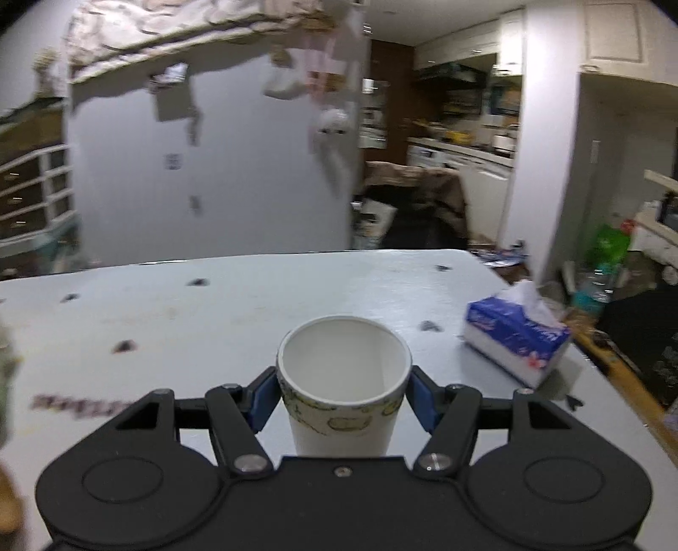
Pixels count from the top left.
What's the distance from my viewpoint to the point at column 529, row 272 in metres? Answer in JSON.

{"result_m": 1.588}

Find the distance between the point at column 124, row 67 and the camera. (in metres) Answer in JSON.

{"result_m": 0.689}

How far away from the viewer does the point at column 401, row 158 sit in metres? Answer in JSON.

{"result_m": 3.127}

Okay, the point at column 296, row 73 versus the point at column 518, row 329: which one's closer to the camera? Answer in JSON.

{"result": "point at column 518, row 329"}

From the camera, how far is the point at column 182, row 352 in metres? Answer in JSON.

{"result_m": 0.331}

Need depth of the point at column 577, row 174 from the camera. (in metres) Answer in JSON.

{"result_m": 1.200}

